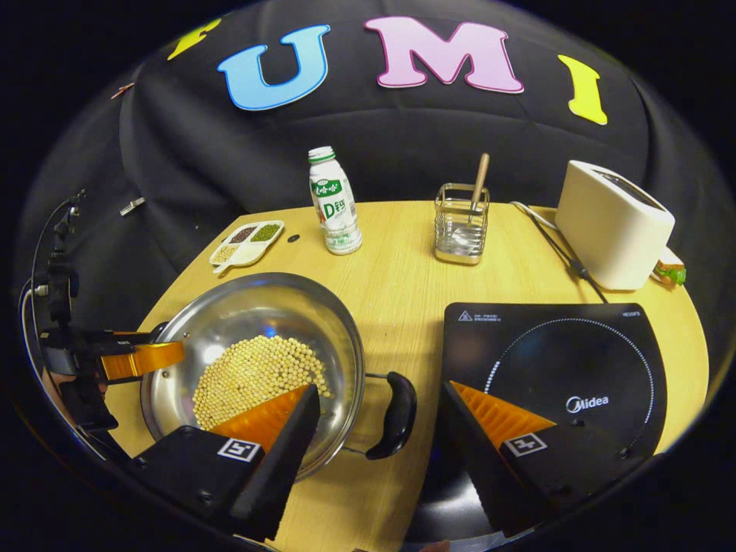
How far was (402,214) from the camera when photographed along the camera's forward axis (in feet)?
1.63

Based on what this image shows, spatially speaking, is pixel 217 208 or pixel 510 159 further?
pixel 217 208

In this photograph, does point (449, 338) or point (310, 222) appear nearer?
point (449, 338)

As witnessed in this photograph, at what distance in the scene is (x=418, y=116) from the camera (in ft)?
1.55

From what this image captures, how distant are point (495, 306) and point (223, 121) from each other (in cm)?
82.1

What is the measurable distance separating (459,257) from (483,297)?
0.256 feet

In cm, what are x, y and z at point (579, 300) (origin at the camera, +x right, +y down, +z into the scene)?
(30.1, 3.7, 25.2)

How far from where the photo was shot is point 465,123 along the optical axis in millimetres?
460

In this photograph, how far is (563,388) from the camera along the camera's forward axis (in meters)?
0.14

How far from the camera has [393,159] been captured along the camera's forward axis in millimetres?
568

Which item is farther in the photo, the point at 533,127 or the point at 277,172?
the point at 277,172

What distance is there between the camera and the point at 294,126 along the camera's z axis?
516 millimetres

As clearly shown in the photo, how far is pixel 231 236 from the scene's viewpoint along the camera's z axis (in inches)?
19.69

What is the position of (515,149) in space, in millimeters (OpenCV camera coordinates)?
(382, -381, 477)

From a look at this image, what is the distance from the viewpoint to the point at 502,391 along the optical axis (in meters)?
0.15

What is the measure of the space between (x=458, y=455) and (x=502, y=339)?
14.2 cm

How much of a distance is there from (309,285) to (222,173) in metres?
0.66

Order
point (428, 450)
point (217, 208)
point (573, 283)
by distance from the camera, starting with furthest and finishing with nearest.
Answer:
point (217, 208) → point (573, 283) → point (428, 450)

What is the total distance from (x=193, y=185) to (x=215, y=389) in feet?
2.40

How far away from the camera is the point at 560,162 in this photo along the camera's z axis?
0.46 metres

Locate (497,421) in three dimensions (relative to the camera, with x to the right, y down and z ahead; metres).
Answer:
(0.060, 0.077, 0.083)

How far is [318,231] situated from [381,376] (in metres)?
0.36

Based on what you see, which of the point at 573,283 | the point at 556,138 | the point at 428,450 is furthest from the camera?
the point at 556,138
